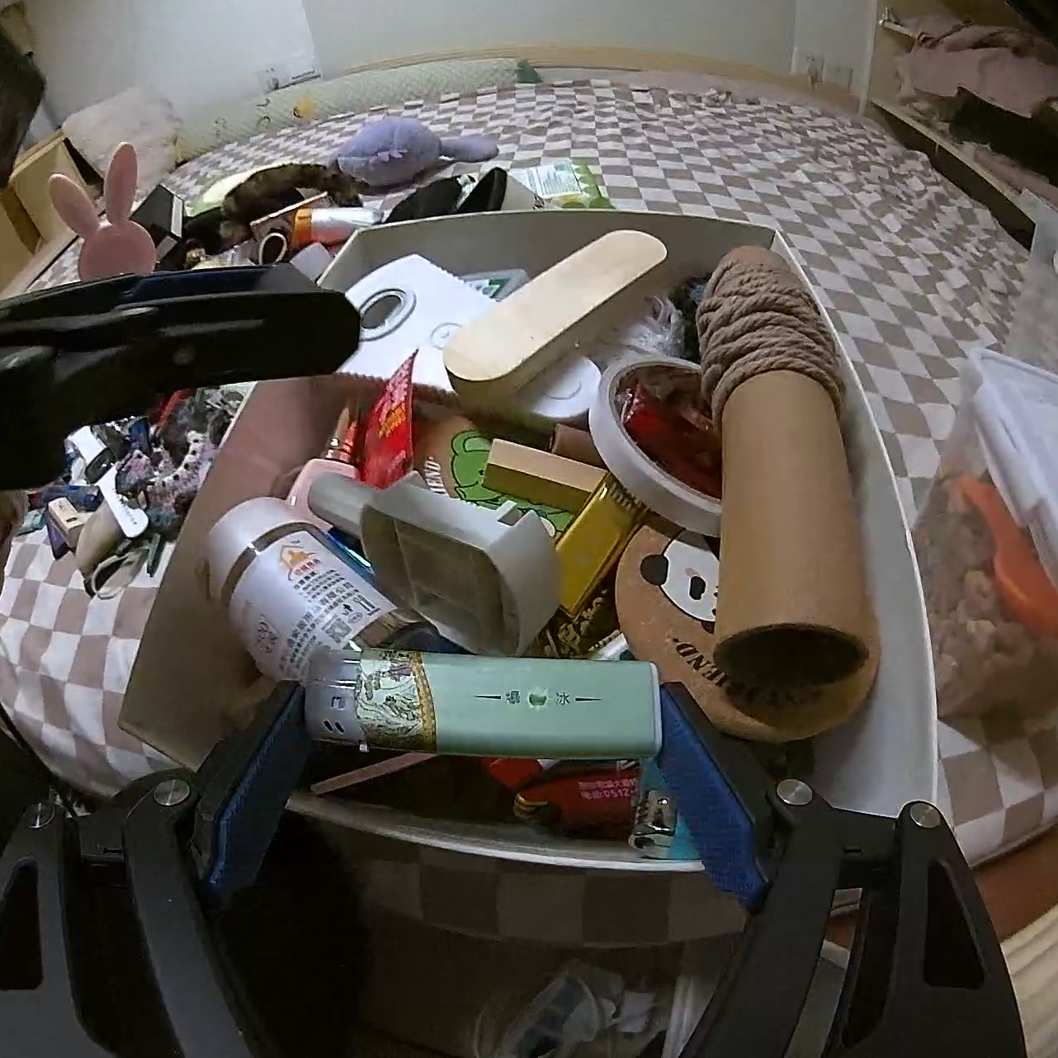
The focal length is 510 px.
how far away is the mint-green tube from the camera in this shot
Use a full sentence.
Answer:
The mint-green tube has a depth from the camera of 4.0 in.
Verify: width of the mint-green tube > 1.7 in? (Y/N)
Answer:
N
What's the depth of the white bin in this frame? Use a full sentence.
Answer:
Relative to the camera, the white bin sits at a depth of 5.1 in.
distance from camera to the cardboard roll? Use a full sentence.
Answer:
The estimated depth of the cardboard roll from the camera is 4.7 in.
